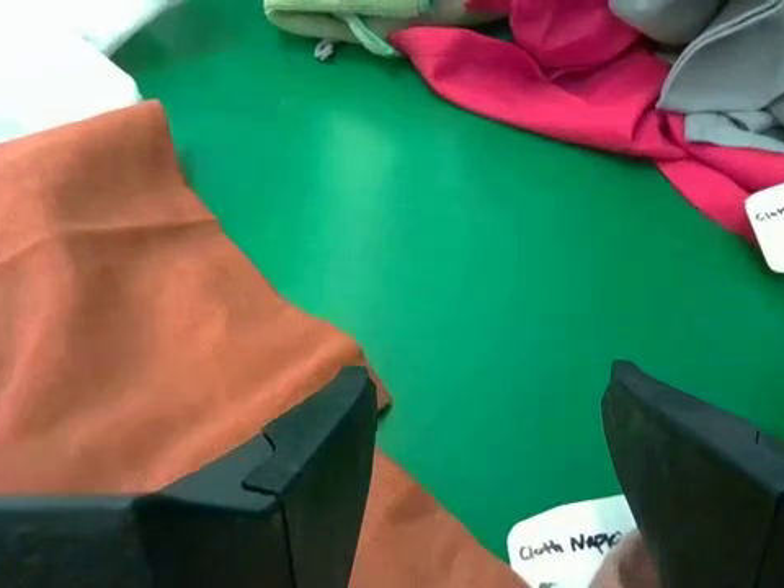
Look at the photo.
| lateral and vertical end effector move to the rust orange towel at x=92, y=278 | 12.8 centimetres left, 0.1 centimetres up |
